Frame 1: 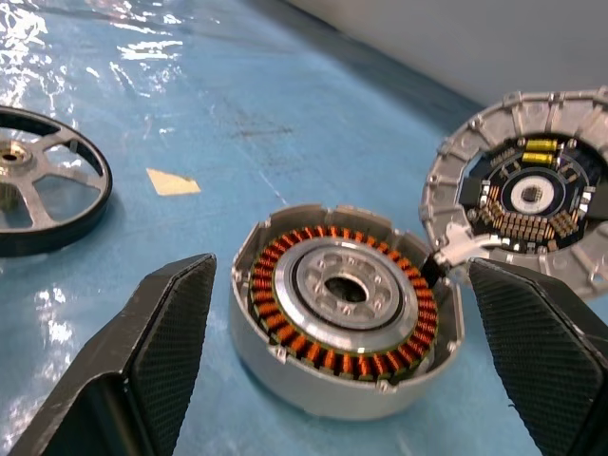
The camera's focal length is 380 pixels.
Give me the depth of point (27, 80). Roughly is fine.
I'd estimate 28 cm.
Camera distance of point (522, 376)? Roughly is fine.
Its depth is about 8 cm.
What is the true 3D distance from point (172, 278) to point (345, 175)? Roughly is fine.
About 22 cm apart.
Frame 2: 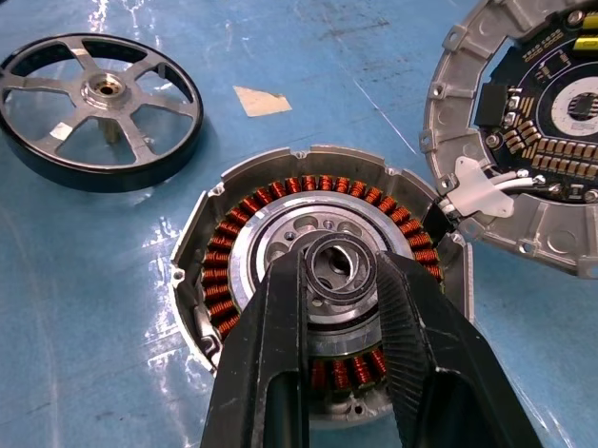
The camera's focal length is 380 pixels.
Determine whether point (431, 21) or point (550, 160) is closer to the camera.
The closer one is point (550, 160).
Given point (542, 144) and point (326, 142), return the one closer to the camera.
Going with point (542, 144).
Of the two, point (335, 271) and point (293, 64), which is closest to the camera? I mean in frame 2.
That's point (335, 271).
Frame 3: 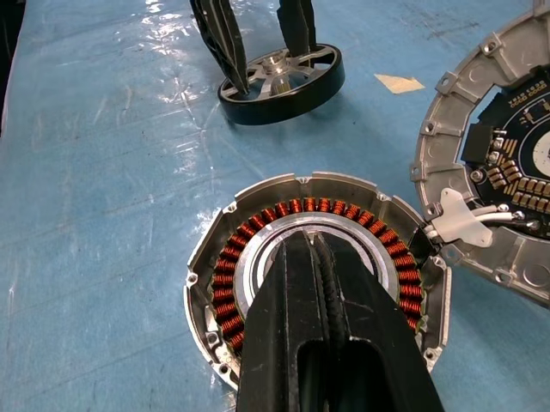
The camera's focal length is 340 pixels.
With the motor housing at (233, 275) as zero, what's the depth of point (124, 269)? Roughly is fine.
Just about 4 cm.
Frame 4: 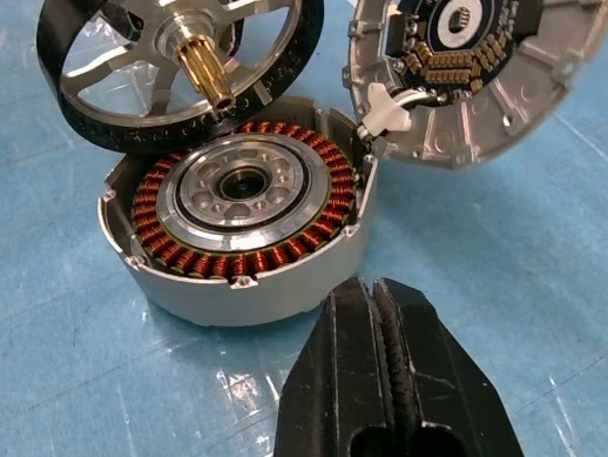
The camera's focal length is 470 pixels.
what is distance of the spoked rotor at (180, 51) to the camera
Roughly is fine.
14 cm from the camera.
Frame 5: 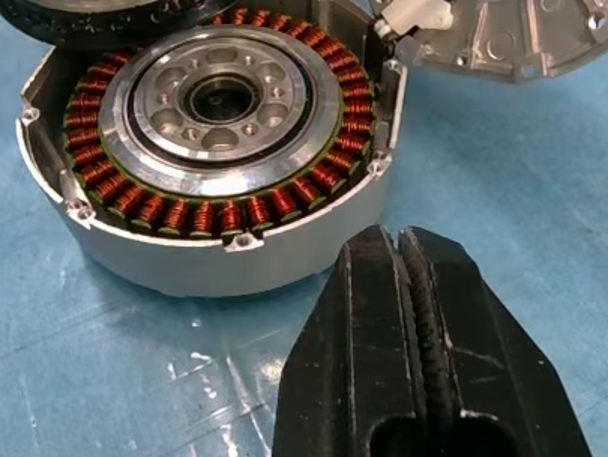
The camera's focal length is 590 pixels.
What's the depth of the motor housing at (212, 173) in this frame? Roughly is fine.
Maybe 13 cm.
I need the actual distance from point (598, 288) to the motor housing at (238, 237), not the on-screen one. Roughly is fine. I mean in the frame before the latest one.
That's roughly 13 cm.
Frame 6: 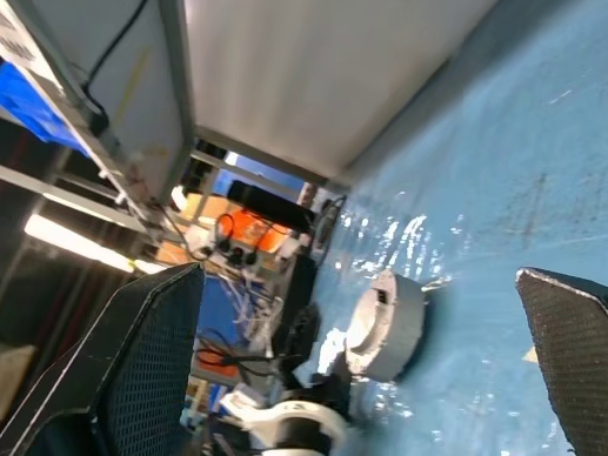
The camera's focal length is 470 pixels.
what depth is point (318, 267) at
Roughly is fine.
It's roughly 93 cm from the lens.
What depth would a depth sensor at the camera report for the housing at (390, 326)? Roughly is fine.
Somewhere near 36 cm.
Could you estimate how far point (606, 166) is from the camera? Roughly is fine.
It's roughly 25 cm from the lens.
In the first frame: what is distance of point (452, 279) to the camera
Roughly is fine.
Depth: 16 cm.
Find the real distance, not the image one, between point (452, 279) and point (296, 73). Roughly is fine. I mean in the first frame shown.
Close to 35 cm.
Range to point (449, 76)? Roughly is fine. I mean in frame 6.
Maybe 58 cm.
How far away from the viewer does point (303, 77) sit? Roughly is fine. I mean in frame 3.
Somewhere near 22 cm.
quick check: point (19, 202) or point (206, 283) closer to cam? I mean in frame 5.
The nearer one is point (206, 283).
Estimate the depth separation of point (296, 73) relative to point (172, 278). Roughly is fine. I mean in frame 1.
Something like 36 cm.
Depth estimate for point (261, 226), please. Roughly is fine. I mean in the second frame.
That's 12 cm.
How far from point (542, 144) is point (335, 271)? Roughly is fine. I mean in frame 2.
I'd say 7 cm.
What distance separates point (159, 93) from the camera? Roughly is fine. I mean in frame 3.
Approximately 26 cm.
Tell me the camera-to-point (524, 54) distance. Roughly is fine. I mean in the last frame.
I'd estimate 41 cm.
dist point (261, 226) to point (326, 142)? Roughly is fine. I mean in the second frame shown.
Best guess: 10 cm.
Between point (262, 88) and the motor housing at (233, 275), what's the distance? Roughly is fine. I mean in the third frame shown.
Close to 13 cm.
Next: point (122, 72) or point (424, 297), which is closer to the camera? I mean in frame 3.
Closer: point (424, 297)
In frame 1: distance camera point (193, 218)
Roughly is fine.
I'd say 21 cm.
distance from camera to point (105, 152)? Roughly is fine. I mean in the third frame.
Estimated at 22 cm.
